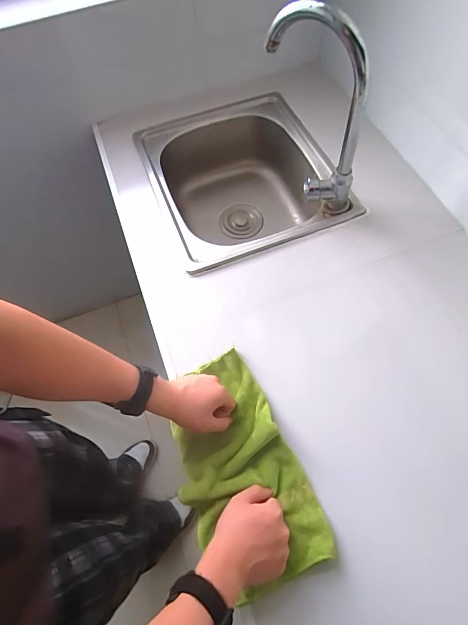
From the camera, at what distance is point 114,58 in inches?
31.61

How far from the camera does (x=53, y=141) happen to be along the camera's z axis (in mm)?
860

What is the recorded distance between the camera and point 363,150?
0.781m

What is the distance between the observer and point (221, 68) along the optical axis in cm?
86.5

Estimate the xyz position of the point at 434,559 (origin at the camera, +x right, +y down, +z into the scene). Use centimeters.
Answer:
(33.7, 41.4, 61.3)

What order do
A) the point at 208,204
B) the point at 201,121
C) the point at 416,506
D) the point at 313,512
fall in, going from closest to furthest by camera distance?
the point at 313,512
the point at 416,506
the point at 201,121
the point at 208,204

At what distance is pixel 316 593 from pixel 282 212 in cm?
81.2

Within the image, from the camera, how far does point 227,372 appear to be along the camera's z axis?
573mm

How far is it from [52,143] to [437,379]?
975mm

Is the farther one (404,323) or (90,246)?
(90,246)

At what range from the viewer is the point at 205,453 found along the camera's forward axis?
0.525 meters

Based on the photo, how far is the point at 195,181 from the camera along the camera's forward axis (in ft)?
3.062

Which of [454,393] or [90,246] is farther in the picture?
[90,246]

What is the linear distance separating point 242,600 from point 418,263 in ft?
1.907

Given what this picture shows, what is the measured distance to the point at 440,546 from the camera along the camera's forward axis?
2.035 feet

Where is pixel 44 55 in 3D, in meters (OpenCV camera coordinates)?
(-0.380, -0.514, 0.733)

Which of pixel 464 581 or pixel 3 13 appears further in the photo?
pixel 3 13

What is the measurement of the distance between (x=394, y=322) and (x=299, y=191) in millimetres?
408

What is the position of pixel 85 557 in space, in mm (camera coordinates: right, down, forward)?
(-225, 369, 553)

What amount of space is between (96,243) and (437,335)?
882mm

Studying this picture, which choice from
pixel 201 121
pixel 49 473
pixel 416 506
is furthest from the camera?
pixel 201 121

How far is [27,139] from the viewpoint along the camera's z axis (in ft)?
2.758

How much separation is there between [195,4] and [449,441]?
0.949 metres
